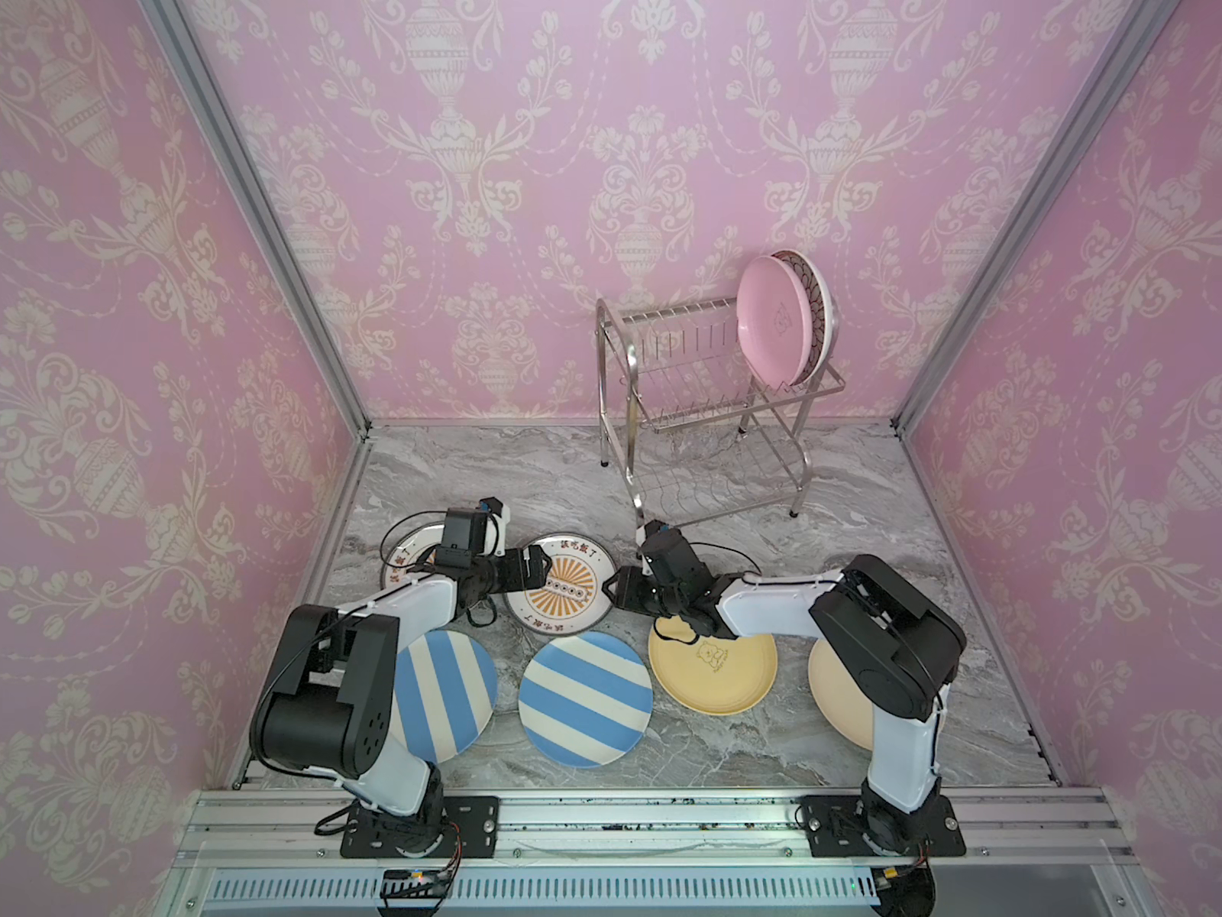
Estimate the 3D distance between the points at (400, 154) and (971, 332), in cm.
103.2
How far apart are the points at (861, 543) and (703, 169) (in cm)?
69.6
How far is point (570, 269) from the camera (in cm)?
99.7
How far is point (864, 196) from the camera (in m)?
0.892
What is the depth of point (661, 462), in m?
1.167
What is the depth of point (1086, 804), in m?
0.792
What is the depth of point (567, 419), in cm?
126.7
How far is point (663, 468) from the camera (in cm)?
116.8
